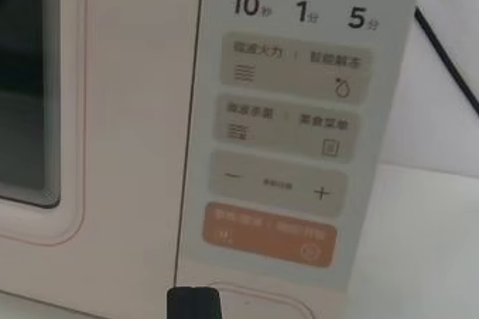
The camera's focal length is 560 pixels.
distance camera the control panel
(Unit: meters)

Around 0.220 metres.

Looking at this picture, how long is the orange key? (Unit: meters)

I make the orange key about 0.058 metres.

